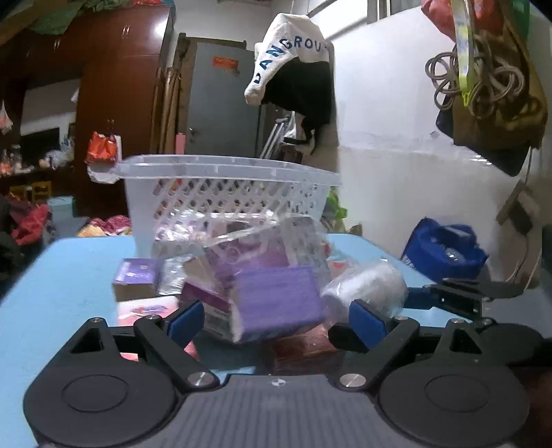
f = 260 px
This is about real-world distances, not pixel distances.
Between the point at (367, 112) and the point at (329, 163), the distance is 1.3 feet.
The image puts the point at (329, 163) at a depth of 4.4 feet.
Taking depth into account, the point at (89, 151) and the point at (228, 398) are 8.3 feet apart.
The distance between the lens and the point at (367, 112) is 3.3 feet.
